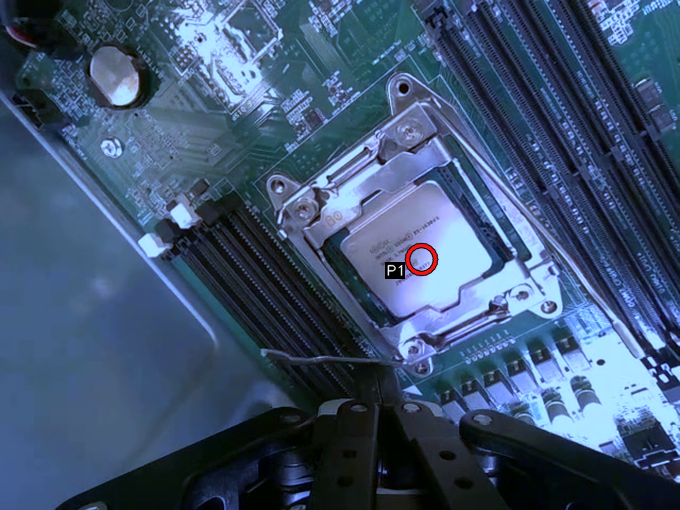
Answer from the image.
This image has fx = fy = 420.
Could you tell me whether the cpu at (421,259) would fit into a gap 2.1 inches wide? yes
